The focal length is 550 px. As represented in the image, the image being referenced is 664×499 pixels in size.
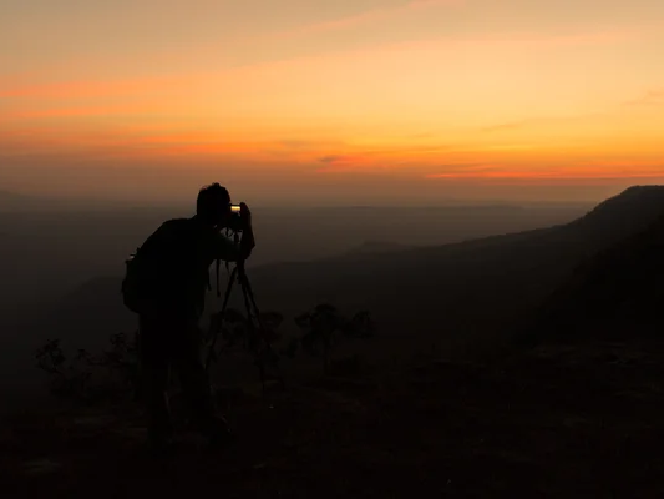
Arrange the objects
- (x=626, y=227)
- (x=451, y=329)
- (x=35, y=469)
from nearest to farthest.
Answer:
(x=35, y=469), (x=451, y=329), (x=626, y=227)

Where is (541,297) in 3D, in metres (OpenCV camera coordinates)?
(17.63, 4.05, 46.00)

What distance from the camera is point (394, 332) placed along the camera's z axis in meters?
55.4

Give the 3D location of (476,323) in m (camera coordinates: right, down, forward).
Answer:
(12.27, 6.30, 46.36)

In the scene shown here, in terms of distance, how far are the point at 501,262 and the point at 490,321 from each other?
3225 cm

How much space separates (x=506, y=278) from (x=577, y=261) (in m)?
9.12

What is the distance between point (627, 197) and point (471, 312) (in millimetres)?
39642

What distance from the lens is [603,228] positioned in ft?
223

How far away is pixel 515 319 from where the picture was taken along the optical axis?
38332 millimetres

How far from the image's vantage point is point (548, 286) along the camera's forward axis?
50.6 metres

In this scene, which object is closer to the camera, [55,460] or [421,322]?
[55,460]

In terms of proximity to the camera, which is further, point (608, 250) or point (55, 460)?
point (608, 250)

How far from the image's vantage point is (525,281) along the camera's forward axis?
58.0 m

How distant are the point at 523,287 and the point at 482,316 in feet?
27.5

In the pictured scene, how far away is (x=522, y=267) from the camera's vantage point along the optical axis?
220 ft

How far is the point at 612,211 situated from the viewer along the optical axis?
72.6 metres

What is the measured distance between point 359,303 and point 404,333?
2474 centimetres

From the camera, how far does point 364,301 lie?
257 feet

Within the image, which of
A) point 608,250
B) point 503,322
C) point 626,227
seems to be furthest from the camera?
point 626,227

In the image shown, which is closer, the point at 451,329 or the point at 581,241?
the point at 451,329

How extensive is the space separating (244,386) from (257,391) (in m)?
0.94

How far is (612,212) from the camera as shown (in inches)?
2834

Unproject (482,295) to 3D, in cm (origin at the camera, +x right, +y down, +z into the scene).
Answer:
(1639, 496, 5940)
